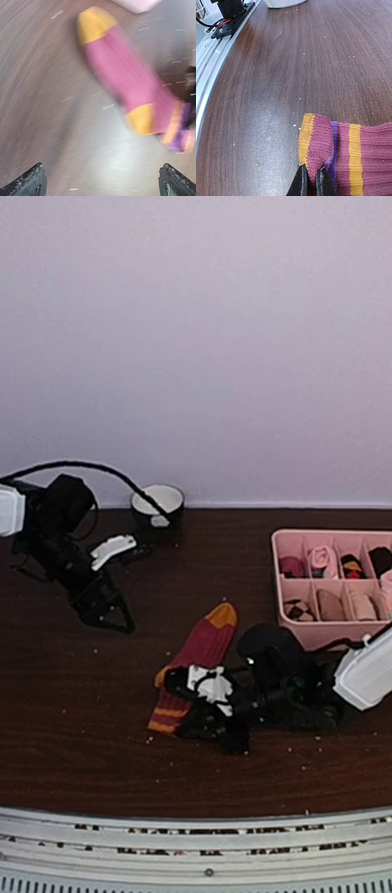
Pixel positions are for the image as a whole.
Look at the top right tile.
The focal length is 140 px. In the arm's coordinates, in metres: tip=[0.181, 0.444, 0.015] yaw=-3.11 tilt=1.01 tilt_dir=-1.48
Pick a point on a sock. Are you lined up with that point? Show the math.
Sock: pixel (373, 155)
Where the gripper would land if lowered straight down: (312, 171)
Gap right in the picture ≈ 0.048 m
Gap up in the picture ≈ 0.008 m
Picture right, in the arm's axes = (cos(yaw), sin(yaw)) = (cos(-3.11), sin(-3.11)) = (-1.000, -0.032)
Picture up, in the arm's axes = (-sin(yaw), cos(yaw)) = (0.032, -1.000)
Move = gap right × picture right + gap up × picture up = 0.048 × (-1.000, -0.032) + 0.008 × (0.032, -1.000) = (-0.048, -0.010) m
Target = tip + move = (0.181, 0.444) + (-0.048, -0.010) = (0.133, 0.434) m
Length of the move = √((-0.048)² + (-0.010)²) = 0.049 m
Lined up (within 0.02 m)? 0.049 ≥ 0.02, so no
